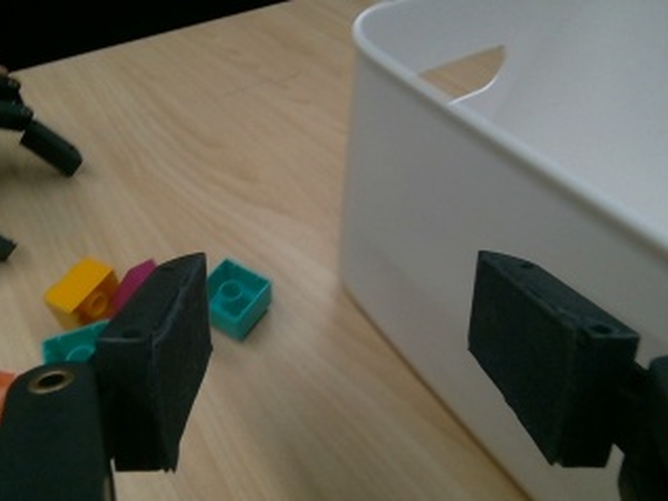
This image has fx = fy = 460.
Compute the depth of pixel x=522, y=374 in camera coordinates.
8.4 cm

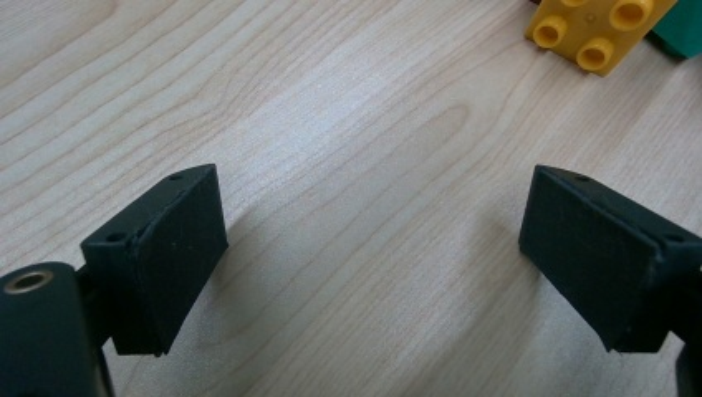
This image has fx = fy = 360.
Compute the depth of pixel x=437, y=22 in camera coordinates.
13.4 cm

